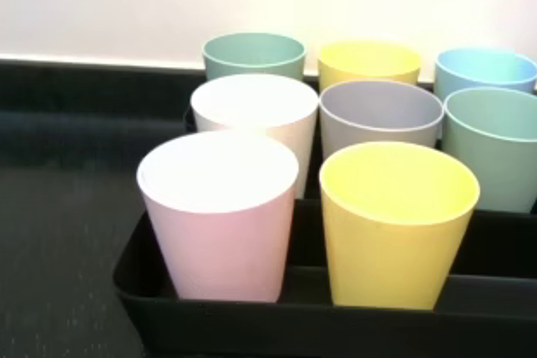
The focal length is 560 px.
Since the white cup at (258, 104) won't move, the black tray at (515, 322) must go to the left in the image to meet it.
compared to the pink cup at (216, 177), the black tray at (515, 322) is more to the right in this shot.
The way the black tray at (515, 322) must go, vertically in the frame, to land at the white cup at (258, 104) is up.
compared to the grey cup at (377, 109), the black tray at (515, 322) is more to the right in this shot.
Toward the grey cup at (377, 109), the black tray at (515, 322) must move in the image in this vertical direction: up.
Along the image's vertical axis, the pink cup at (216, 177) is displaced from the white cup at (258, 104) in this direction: down.
